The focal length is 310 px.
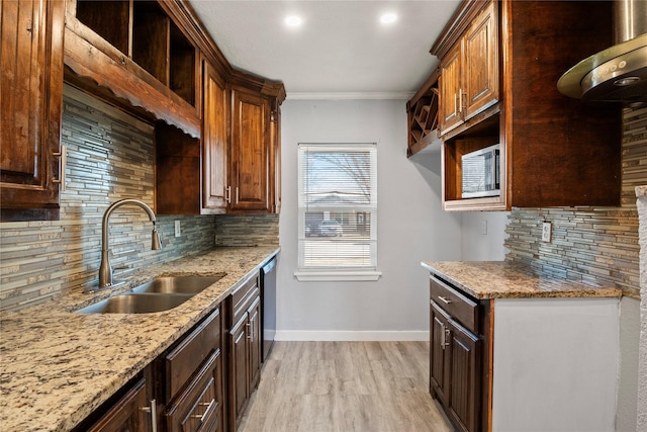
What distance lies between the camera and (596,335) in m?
1.39

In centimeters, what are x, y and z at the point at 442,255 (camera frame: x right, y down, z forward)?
(123, 41, 322)

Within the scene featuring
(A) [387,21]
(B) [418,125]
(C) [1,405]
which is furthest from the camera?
(B) [418,125]

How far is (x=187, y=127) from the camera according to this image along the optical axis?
6.16 ft

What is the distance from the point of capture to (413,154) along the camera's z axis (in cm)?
307

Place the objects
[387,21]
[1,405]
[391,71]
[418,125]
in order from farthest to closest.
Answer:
[418,125], [391,71], [387,21], [1,405]

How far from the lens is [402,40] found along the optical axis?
7.06ft

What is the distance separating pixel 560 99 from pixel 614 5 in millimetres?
365

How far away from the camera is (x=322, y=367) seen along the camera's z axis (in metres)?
2.62

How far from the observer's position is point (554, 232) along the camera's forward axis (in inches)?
69.8

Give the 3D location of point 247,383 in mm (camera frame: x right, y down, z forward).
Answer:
(-475, 1045, 1937)

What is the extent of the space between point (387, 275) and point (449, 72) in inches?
77.0

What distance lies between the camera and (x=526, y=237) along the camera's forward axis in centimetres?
203

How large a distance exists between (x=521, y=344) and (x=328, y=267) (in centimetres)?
201

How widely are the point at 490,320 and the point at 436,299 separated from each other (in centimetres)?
60

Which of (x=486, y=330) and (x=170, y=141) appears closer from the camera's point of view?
(x=486, y=330)

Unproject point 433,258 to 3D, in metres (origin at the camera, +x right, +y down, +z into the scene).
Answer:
(1.13, 0.44, 3.21)

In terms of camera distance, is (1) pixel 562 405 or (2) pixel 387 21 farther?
(2) pixel 387 21

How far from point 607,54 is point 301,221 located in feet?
8.36

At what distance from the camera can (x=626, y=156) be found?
1.41 metres

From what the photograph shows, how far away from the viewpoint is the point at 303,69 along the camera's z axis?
2.59 meters

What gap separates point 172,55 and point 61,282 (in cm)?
154

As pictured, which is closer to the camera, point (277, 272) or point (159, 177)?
point (159, 177)
